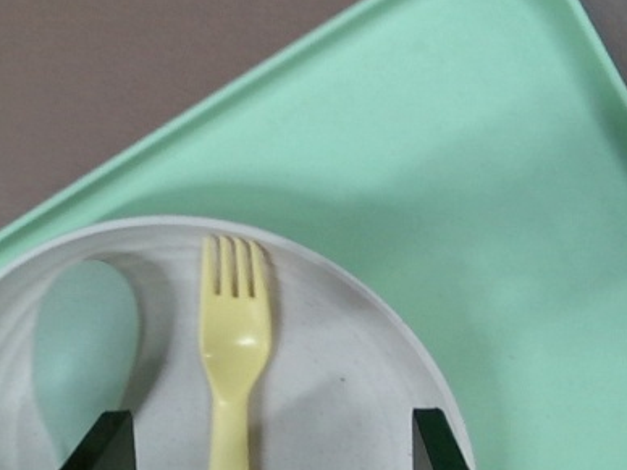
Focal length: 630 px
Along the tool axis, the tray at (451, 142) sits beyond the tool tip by 0.056 metres.
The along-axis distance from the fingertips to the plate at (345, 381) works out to 0.059 metres.
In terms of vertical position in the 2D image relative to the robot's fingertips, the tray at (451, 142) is further up.
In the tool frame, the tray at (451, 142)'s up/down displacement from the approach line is 0.074 metres up.
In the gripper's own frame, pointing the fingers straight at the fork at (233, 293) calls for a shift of 0.017 metres to the left and 0.022 metres up.
